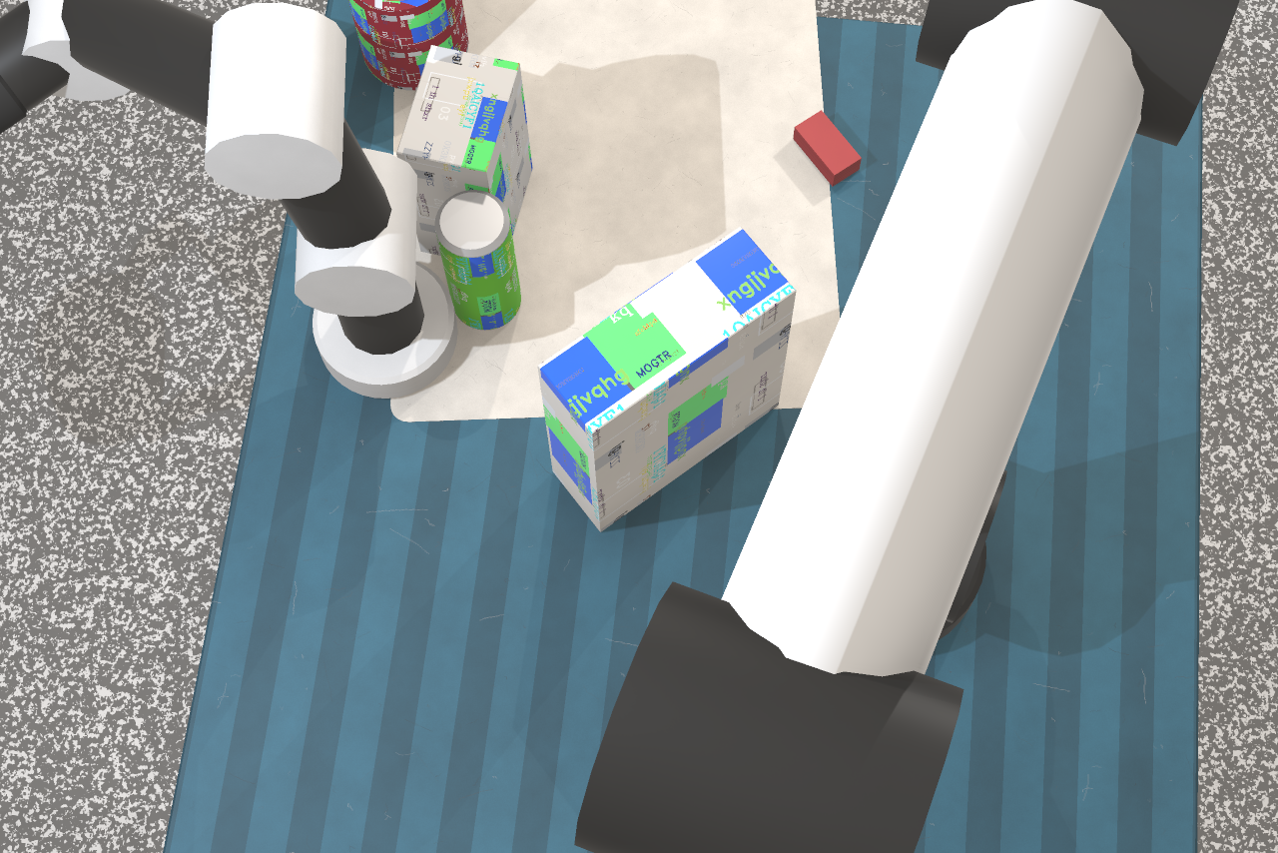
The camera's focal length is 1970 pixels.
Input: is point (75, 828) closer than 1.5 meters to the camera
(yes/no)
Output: no
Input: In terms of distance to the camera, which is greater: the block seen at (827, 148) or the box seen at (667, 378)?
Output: The block is deeper.
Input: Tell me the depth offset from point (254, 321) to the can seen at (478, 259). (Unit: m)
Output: -1.05 meters, approximately.
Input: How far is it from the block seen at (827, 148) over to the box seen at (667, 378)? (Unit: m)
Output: About 0.35 meters.
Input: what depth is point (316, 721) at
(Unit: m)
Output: It's about 1.39 meters away.
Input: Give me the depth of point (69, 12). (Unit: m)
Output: Looks like 1.33 meters.
